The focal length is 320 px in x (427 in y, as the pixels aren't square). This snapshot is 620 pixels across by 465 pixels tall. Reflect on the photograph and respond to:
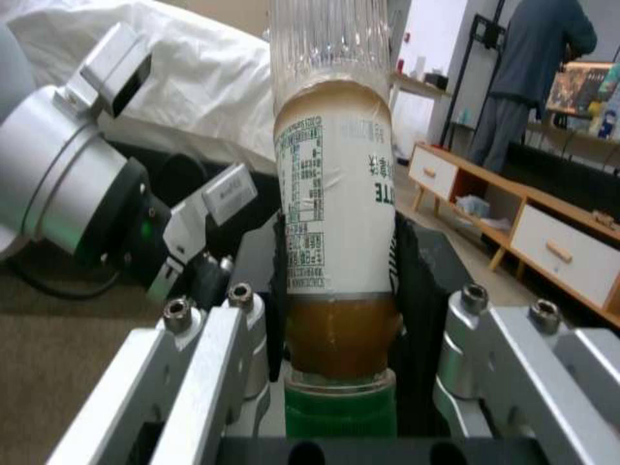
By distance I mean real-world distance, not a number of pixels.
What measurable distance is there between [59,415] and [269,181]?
532 mm

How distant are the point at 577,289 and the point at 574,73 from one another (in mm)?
2186

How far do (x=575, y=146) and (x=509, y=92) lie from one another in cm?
76.6

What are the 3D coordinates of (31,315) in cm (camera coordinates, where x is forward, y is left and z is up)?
(71.5, 63.5, -14.4)

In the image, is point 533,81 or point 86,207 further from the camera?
point 533,81

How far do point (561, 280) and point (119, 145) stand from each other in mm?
1738

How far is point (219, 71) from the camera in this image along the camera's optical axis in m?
0.672

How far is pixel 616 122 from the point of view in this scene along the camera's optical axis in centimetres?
242.1

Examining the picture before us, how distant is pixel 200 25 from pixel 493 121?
261.6cm

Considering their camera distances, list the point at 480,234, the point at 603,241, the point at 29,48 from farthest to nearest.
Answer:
the point at 480,234 > the point at 603,241 > the point at 29,48

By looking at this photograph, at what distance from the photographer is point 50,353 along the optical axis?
25.68 inches

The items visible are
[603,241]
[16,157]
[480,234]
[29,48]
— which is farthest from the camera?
[480,234]

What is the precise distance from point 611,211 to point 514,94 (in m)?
1.199

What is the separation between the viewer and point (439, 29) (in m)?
3.984

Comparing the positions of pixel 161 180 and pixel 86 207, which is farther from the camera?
pixel 161 180

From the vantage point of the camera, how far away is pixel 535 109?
2507mm

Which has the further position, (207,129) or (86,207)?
(207,129)

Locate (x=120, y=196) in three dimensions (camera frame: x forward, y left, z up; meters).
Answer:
(0.208, 0.126, 0.018)

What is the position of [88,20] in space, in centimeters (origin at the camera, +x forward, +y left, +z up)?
(58.3, 41.1, 29.5)

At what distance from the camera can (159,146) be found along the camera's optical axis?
682 mm

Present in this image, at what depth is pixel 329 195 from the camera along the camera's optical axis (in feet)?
0.357

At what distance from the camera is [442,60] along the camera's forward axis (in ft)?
12.863

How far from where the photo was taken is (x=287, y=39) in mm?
128
